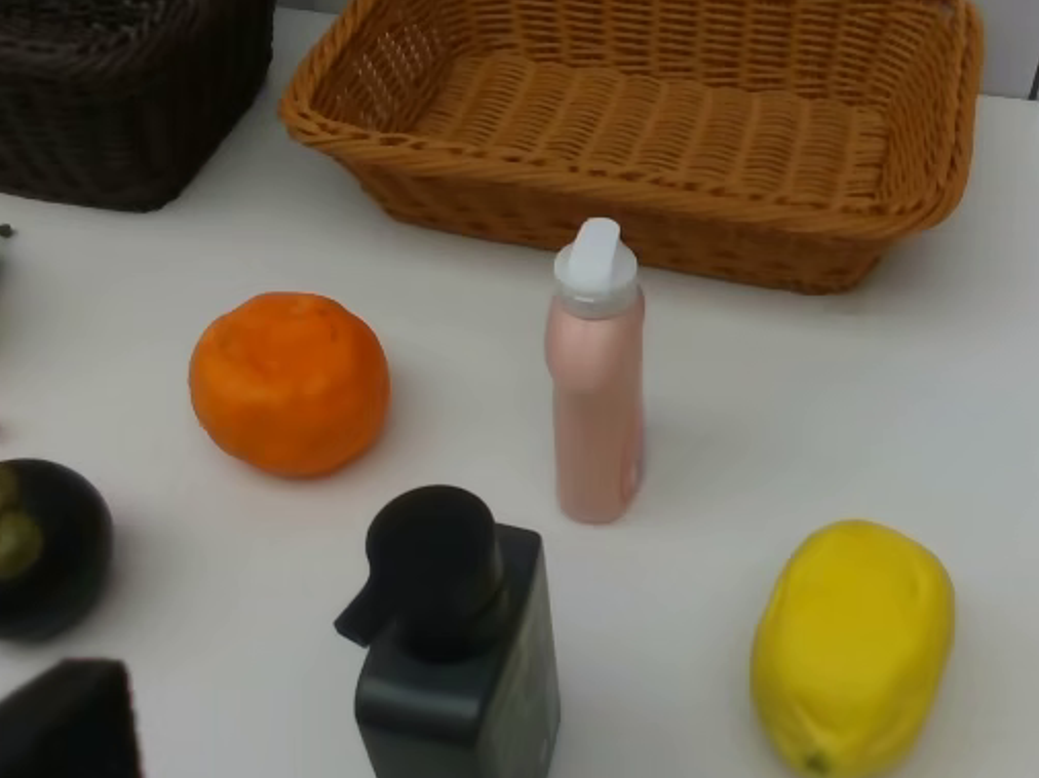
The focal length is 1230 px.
How much jaw opening does the oval yellow lemon require, in inches?
2.2 inches.
How far is the orange-tan wicker basket from where the picture was taken, in inches?
19.8 inches.
How broad is the slim pink bottle at (598, 407), in inches?
1.3 inches.
I'm curious how long the oval yellow lemon is. Give it in inches.
3.2 inches.
Depth comparison between the tall dark green pump bottle at (463, 723) and the oval yellow lemon: which is farther?
The oval yellow lemon.
For this image, determine the depth of the slim pink bottle at (598, 407). Give it in inches.
16.6 inches.
